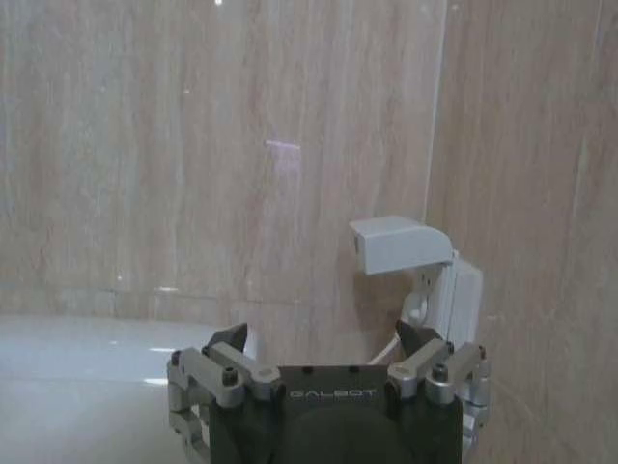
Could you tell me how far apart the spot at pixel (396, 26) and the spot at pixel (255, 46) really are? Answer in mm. 214 millimetres
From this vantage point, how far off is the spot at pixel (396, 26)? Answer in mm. 471 millimetres
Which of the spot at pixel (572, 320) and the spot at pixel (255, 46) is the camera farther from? the spot at pixel (255, 46)
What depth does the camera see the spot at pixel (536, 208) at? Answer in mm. 326 millimetres
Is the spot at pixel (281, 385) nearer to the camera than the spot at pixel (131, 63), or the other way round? the spot at pixel (281, 385)
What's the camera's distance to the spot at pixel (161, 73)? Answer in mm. 427 millimetres
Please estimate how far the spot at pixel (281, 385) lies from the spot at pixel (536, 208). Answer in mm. 331 millimetres
